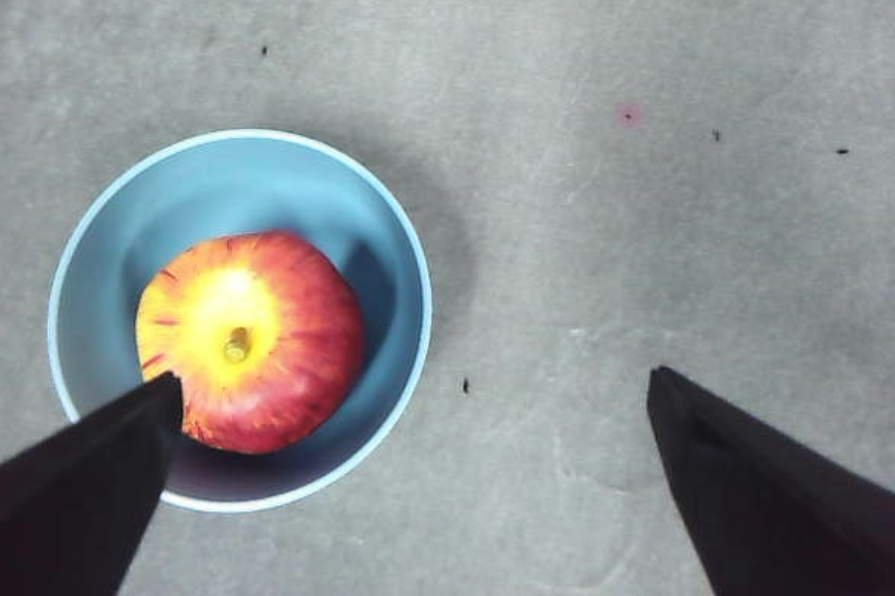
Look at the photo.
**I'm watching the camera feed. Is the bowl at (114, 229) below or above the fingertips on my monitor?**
above

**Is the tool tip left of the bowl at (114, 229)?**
nope

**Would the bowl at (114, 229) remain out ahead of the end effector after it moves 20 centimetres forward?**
nope

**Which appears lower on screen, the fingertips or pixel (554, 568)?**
pixel (554, 568)

